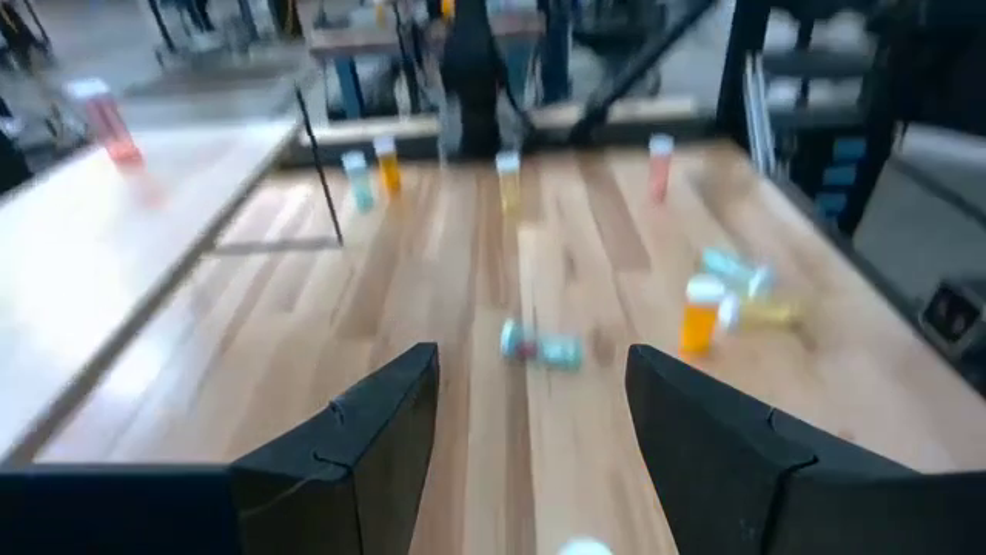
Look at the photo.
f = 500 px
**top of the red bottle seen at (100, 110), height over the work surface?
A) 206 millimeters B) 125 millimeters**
A) 206 millimeters

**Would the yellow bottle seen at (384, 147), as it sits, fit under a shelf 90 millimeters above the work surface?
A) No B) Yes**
B) Yes

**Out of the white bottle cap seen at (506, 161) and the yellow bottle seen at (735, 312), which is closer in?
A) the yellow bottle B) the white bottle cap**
A) the yellow bottle

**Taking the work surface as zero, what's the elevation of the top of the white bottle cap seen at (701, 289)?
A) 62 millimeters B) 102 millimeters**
A) 62 millimeters

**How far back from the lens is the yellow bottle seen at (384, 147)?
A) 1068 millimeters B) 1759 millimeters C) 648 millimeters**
C) 648 millimeters

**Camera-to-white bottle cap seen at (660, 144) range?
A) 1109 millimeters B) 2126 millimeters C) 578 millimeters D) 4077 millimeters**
C) 578 millimeters

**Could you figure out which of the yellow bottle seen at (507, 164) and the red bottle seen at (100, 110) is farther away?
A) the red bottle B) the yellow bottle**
B) the yellow bottle

